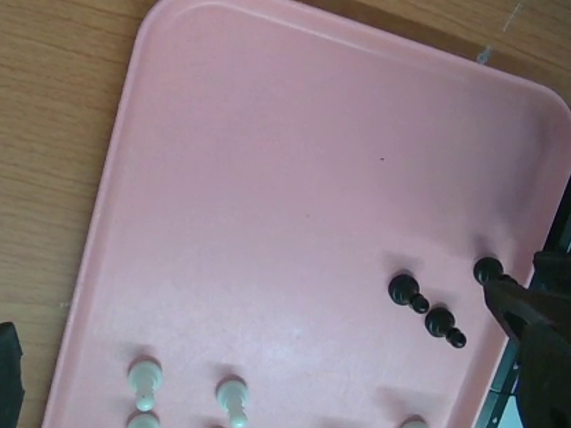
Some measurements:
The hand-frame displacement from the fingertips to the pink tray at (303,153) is 1.6 cm to the right, 3.0 cm down and 15.8 cm forward.
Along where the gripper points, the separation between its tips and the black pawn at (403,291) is 14.7 cm.
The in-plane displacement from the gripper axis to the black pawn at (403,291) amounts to 6.8 cm to the right and 10.0 cm down.
